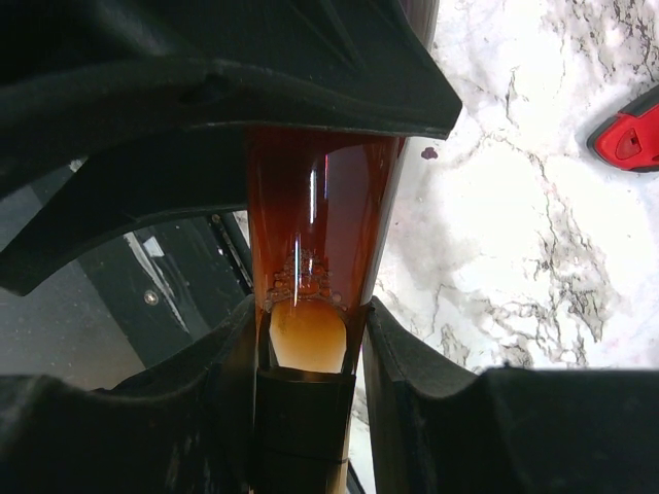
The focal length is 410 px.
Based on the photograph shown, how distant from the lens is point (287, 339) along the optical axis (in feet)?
0.395

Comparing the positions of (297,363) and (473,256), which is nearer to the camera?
(297,363)

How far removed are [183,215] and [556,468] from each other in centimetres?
13.6

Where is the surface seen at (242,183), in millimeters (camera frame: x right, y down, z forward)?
(-34, -25, 151)

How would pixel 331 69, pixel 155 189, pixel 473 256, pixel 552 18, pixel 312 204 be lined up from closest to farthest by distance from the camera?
pixel 331 69 → pixel 312 204 → pixel 155 189 → pixel 552 18 → pixel 473 256

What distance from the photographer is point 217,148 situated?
5.80 inches

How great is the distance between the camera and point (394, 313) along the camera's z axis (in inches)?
11.45

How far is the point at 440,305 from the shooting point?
11.11 inches

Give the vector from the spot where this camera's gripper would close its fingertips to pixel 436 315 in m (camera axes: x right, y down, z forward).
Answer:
(0.079, 0.027, 0.137)

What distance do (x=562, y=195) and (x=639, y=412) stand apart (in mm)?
244

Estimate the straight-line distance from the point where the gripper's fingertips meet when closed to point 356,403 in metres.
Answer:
0.207

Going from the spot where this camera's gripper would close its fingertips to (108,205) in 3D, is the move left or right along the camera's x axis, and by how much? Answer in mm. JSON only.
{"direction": "left", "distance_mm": 66}

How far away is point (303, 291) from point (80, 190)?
78 millimetres

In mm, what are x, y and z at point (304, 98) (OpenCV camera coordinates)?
(-6, -30, 79)

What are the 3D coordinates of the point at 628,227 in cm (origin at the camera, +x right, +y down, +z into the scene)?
(18.0, -1.3, 24.2)

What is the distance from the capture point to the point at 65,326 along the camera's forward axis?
351mm

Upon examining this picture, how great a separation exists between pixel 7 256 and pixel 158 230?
0.193 meters

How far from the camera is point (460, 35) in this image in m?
0.224

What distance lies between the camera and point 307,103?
8.1cm

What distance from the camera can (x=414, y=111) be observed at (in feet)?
0.334

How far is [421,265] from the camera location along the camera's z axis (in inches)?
10.81

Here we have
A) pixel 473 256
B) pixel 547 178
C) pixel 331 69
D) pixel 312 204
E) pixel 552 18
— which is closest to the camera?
pixel 331 69

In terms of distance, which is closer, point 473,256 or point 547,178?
point 547,178

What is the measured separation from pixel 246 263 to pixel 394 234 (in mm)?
113

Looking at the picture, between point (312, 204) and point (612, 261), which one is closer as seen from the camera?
point (312, 204)

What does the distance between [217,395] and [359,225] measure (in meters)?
0.060

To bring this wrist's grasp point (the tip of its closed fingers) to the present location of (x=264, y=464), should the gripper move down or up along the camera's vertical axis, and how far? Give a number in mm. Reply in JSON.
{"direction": "down", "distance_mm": 42}
